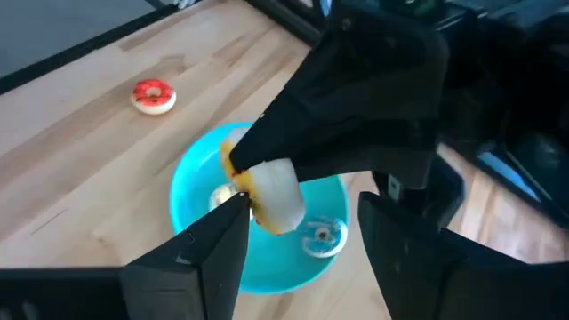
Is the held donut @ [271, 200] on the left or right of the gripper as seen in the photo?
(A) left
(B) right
(A) left
